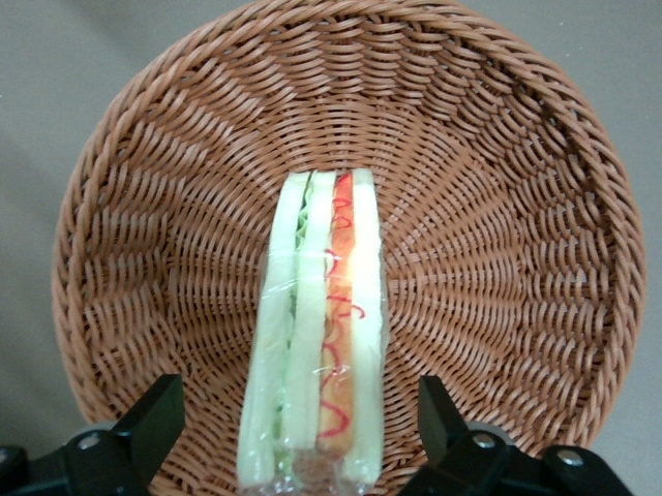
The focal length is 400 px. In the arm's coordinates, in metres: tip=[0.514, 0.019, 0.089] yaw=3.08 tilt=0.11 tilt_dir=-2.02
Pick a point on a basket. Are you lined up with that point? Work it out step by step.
Basket: pixel (513, 252)
Going straight down, the gripper lands at: (304, 381)
Error right in the image ≈ 0.124 m
Error up in the image ≈ 0.046 m
Image right, in the arm's axes = (cos(yaw), sin(yaw)) = (cos(3.08), sin(3.08)) = (-0.998, 0.062)
Image up, in the arm's axes = (-sin(yaw), cos(yaw)) = (-0.062, -0.998)
Move = error right × image right + error up × image up = 0.124 × (-0.998, 0.062) + 0.046 × (-0.062, -0.998) = (-0.127, -0.038) m
Target = tip + move = (0.514, 0.019) + (-0.127, -0.038) = (0.387, -0.019) m
Length of the move = √((-0.127)² + (-0.038)²) = 0.133 m
Lined up (within 0.02 m)? 0.133 ≥ 0.02, so no
